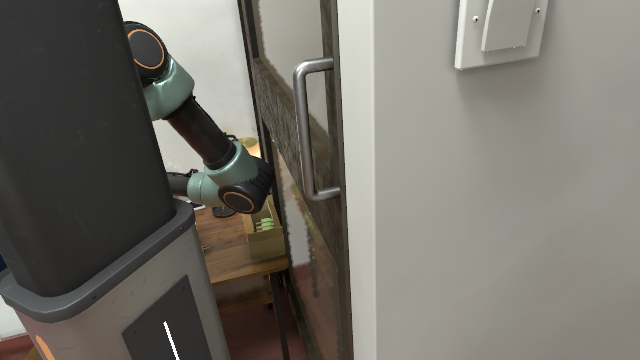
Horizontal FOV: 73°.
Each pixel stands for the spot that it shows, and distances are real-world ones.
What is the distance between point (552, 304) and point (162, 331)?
536 mm

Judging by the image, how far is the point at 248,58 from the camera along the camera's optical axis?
134.0cm

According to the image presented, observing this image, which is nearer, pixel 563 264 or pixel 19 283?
pixel 19 283

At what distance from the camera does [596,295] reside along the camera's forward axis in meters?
0.644

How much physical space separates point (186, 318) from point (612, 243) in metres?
0.586

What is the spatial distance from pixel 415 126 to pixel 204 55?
1048mm

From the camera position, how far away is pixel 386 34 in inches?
14.32

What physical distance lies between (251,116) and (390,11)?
112.3cm

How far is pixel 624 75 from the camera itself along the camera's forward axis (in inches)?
18.11

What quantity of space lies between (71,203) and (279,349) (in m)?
1.254

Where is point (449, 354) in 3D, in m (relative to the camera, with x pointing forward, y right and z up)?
(0.607, 0.181, -0.244)

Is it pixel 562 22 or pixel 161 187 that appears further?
pixel 161 187

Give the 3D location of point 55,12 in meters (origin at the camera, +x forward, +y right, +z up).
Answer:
(0.374, -0.228, 0.145)

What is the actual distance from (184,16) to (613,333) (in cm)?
125.0

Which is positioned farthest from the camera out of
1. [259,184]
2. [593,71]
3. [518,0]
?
[259,184]

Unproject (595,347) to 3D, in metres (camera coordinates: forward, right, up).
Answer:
(0.717, 0.456, -0.277)

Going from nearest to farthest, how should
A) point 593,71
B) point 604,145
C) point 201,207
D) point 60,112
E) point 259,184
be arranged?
point 60,112
point 593,71
point 604,145
point 259,184
point 201,207

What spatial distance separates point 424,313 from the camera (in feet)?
1.801

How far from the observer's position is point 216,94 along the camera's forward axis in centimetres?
137.3

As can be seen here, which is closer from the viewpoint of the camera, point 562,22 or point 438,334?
point 562,22

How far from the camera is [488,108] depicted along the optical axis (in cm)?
42.9

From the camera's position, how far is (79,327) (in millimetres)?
440

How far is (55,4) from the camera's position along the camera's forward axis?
1.224 ft
